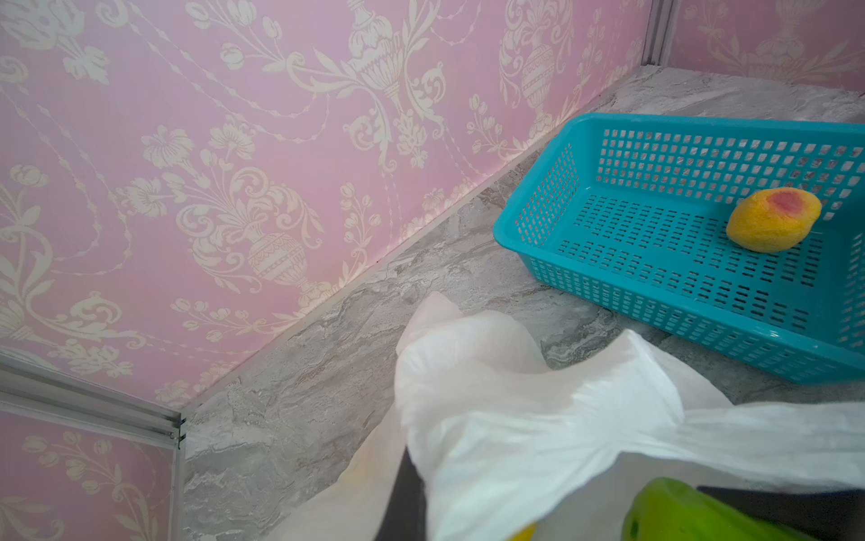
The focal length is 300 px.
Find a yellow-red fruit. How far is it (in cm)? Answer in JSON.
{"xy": [773, 218], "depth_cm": 34.3}
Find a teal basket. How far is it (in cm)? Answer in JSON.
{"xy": [611, 222], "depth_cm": 47.1}
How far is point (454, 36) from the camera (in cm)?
46.4
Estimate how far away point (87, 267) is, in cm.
37.7
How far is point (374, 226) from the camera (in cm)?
56.3
